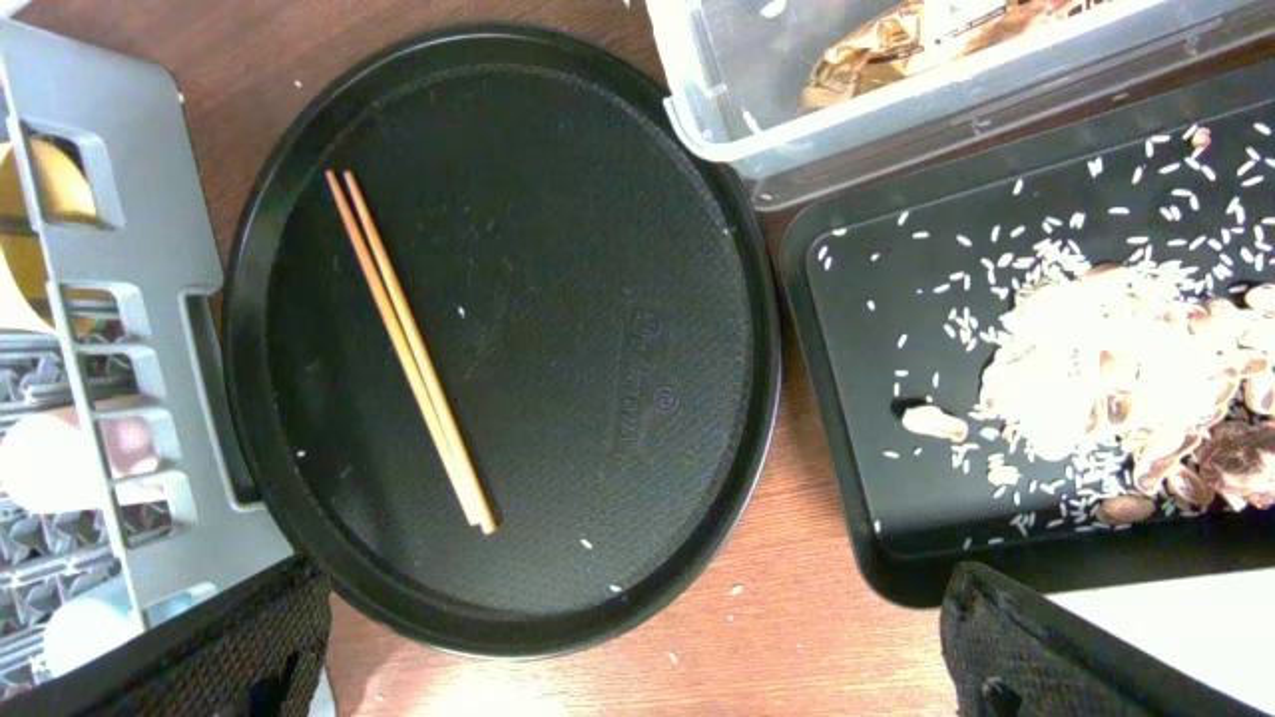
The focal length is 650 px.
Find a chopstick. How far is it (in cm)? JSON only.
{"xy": [365, 238], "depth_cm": 40.6}
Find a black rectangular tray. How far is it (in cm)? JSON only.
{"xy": [923, 510], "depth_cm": 31.7}
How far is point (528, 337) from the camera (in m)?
0.376
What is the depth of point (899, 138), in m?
0.301
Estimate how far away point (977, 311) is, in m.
0.304
